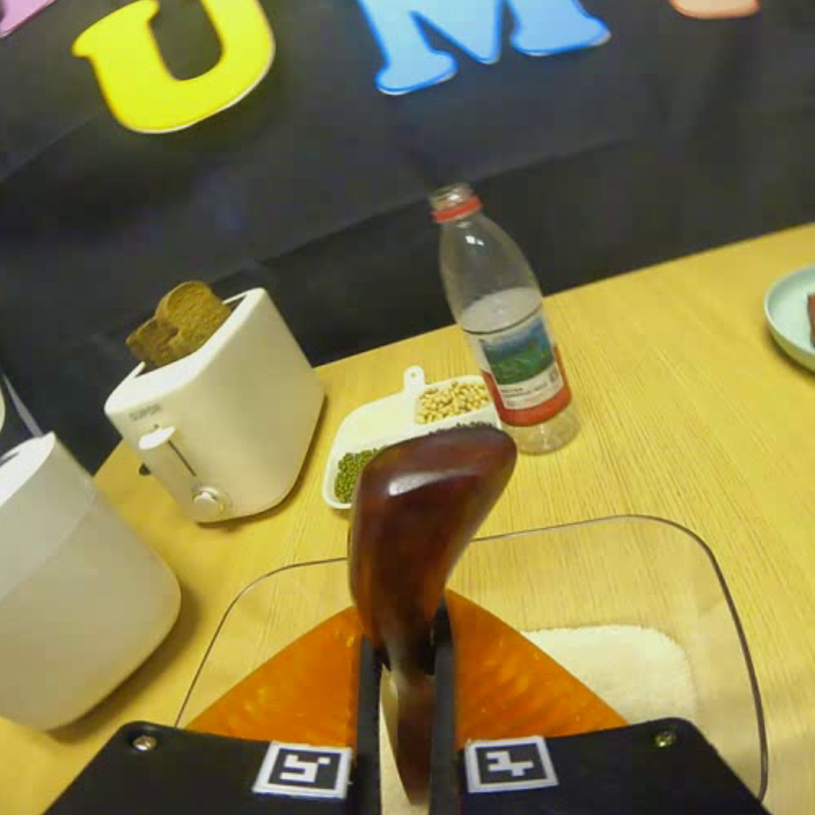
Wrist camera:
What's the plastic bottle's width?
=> 0.059 metres
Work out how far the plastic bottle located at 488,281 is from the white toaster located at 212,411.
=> 0.244 metres
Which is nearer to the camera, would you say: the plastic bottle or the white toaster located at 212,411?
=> the plastic bottle
